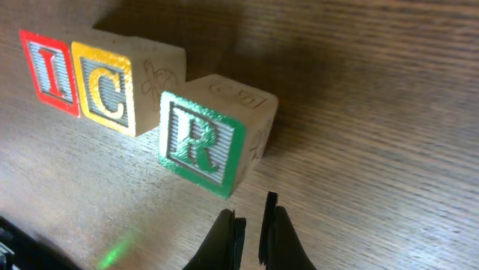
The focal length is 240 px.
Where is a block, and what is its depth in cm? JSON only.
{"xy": [217, 118], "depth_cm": 7.0}
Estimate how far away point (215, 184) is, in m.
0.080
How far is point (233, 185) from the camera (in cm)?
7.9
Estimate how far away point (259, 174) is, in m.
0.108
